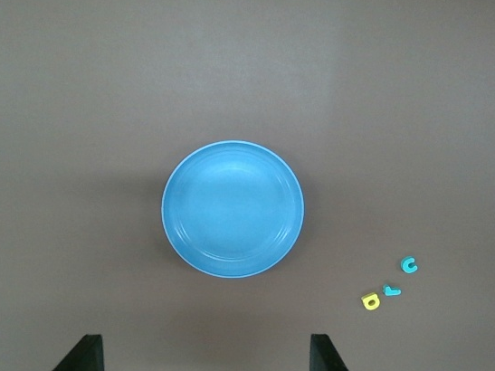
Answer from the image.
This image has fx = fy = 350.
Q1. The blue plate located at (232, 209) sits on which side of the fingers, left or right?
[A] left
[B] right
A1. B

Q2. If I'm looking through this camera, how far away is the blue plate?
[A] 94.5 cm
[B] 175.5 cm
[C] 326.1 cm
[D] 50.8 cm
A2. D

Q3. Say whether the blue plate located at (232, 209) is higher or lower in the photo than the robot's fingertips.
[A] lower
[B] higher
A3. B

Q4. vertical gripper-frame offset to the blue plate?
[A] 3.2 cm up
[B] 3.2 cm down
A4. A

